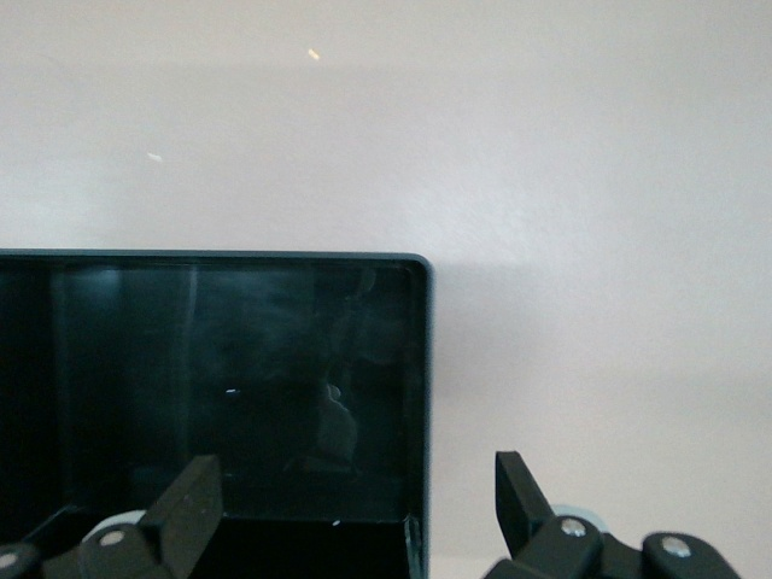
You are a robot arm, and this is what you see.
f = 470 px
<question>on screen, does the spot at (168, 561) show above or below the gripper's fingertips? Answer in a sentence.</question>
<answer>In the 2D image, the spot at (168, 561) is below the gripper's fingertips.</answer>
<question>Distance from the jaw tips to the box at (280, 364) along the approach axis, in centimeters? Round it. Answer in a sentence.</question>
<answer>Along the tool axis, the box at (280, 364) sits beyond the tool tip by 22 cm.</answer>
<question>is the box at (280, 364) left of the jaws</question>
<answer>yep</answer>
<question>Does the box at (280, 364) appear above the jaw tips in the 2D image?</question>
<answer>Yep.</answer>
